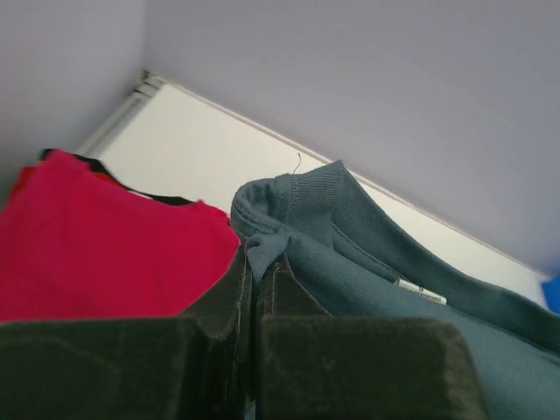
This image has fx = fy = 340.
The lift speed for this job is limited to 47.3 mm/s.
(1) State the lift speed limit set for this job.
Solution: 47.3 mm/s
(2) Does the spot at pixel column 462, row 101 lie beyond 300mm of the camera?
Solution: yep
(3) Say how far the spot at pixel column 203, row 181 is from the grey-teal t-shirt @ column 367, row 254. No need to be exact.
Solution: about 440mm
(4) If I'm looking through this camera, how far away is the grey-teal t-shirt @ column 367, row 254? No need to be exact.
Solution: about 177mm
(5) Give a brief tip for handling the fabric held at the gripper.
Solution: Grip firmly, lift slowly, avoid snagging
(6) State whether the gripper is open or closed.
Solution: The gripper is closed.
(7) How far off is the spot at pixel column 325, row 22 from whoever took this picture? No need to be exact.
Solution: about 513mm
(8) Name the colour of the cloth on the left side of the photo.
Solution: Bright pinkish red
